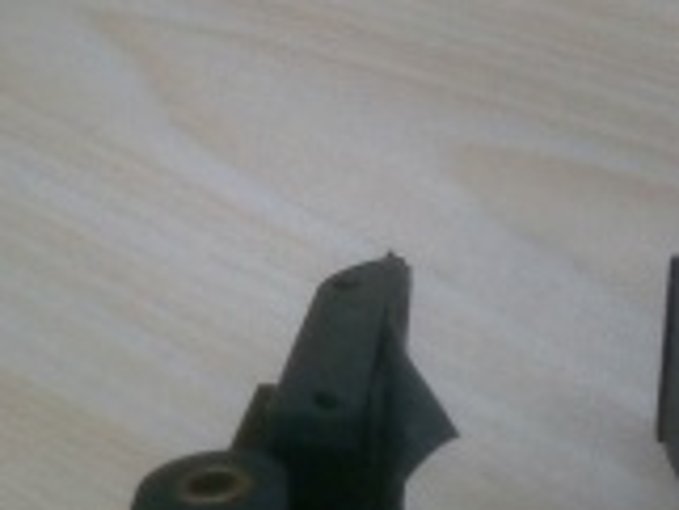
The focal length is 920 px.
The surface at 221,343 lies at roughly 16.1cm from the camera.
Measured in 3D, the distance from the surface at 221,343 to the surface at 495,6 is 7.9cm.
Going straight from the surface at 6,229 to the surface at 86,368 covers 3.6cm.
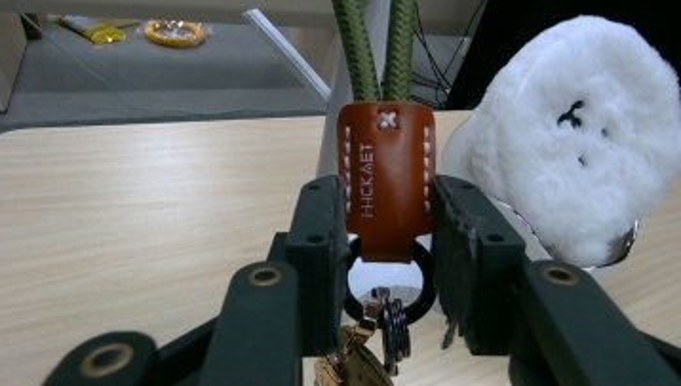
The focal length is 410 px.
The surface at 111,189 lies at roughly 31.0cm from the camera.
Measured in 3D, the distance from the surface at 111,189 to the surface at 594,153 is 33.1cm.
Going straight from the surface at 333,320 to the surface at 208,213 covers 25.2cm.
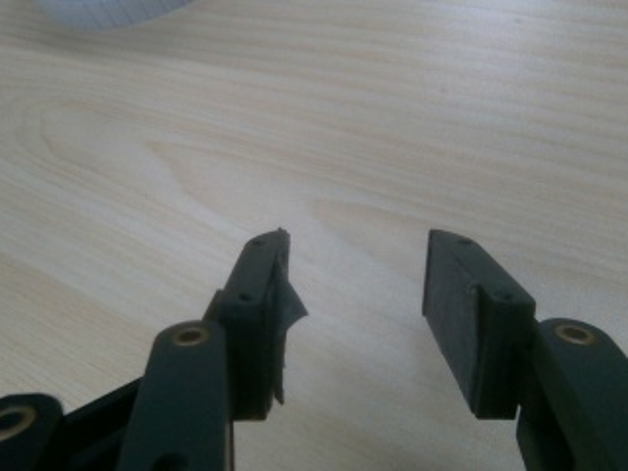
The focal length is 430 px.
The surface at 99,212 lies at roughly 18.3cm from the camera.
Measured in 3D, the distance from the surface at 477,405 to the surface at 305,250 is 9.0cm.
Going straight from the surface at 77,46 to the surface at 426,142 covers 20.4cm.
